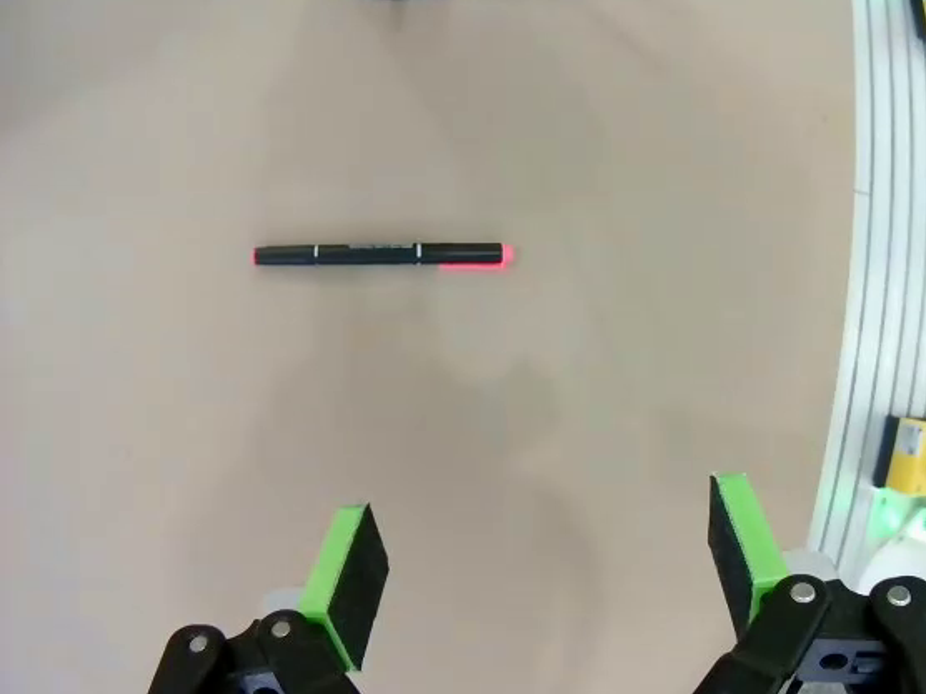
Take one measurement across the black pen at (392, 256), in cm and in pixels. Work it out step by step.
Real size ≈ 13.4 cm
Endpoints: (253, 256), (512, 256)
Size in pixels = 512 − 253 = 259 px
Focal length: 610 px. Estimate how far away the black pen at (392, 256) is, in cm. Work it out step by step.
Distance = focal length × real size / size in pixels = 610 × 13.4 / 259 = 31.6 cm
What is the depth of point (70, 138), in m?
0.257
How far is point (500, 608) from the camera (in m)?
0.335
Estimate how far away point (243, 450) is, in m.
0.296
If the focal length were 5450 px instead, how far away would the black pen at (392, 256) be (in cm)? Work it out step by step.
Distance = focal length × real size / size in pixels = 5450 × 13.4 / 259 = 282.0 cm
